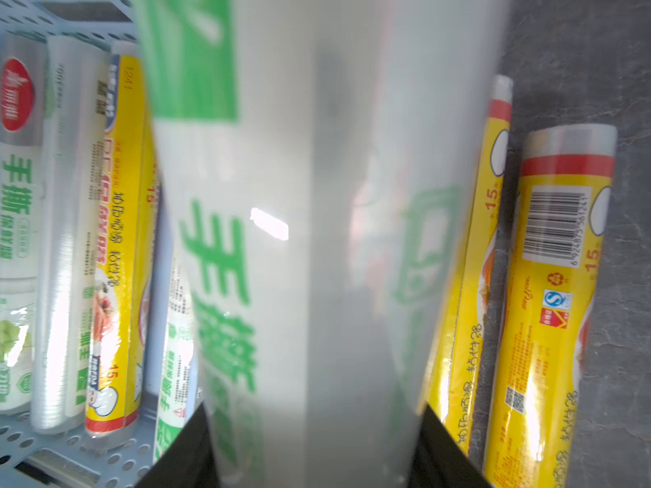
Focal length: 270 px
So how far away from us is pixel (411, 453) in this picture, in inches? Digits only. 2.8
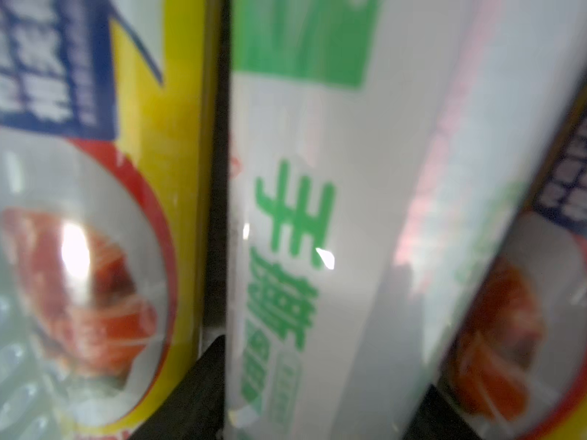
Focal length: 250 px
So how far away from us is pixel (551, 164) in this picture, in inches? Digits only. 2.4
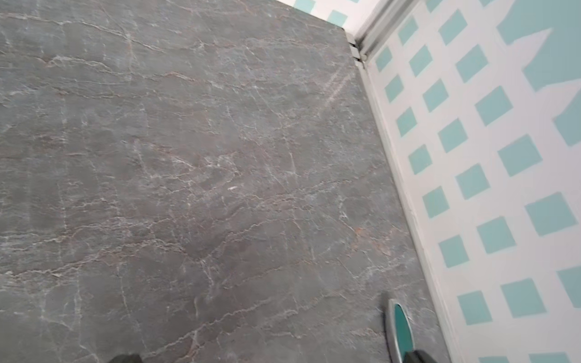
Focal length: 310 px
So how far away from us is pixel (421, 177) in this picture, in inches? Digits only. 16.9
